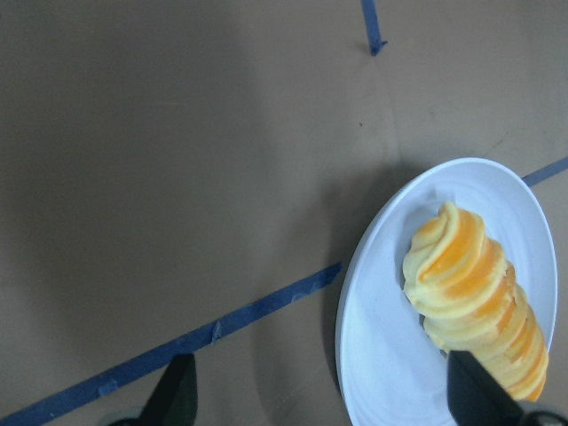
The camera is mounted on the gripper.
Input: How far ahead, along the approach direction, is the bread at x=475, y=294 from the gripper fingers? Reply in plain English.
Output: 6.8 cm along the approach axis.
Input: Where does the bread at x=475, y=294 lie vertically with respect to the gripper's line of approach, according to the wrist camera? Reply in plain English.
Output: Approximately 0.6 cm up.
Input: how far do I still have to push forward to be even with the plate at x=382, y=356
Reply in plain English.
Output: 8.8 cm forward.
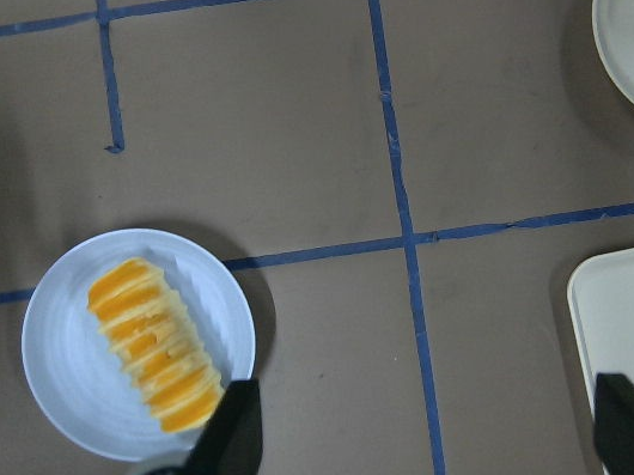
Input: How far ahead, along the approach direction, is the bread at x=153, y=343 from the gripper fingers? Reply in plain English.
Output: 28.3 cm along the approach axis.
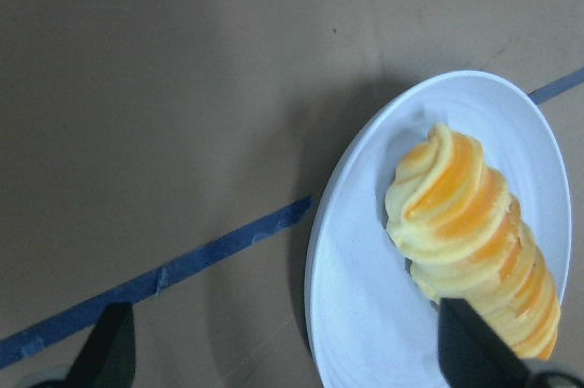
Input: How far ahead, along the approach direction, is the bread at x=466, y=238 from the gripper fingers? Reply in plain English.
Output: 6.9 cm along the approach axis.
